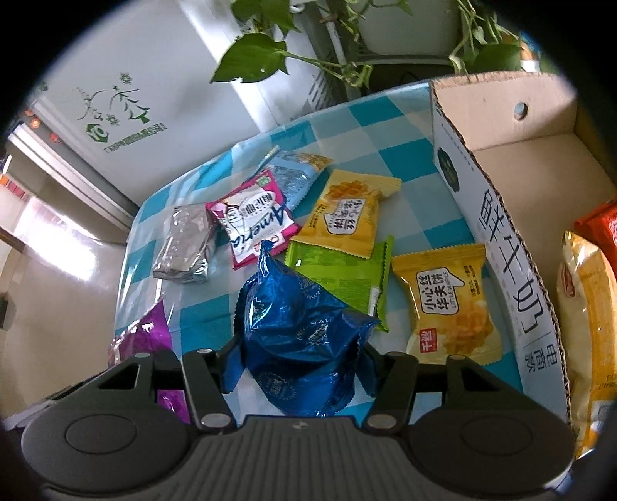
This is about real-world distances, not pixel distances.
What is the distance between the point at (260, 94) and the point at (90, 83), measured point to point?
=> ~28.0 centimetres
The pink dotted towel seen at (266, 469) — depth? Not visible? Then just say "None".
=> None
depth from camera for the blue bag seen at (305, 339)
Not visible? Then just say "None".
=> ~11.7 centimetres
